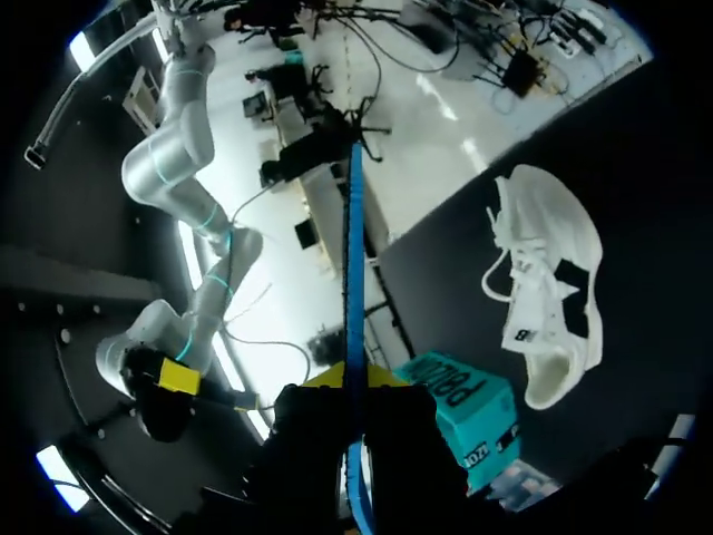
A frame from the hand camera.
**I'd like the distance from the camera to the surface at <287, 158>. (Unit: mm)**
around 1591 millimeters

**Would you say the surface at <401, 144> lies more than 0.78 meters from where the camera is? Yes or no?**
yes

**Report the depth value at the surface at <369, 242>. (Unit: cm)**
around 333.7 centimeters

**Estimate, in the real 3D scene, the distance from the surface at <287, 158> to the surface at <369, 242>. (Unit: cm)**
around 193.0 centimeters

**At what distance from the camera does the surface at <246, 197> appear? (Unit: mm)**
around 3033 millimeters

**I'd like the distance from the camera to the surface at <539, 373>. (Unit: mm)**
around 210 millimeters

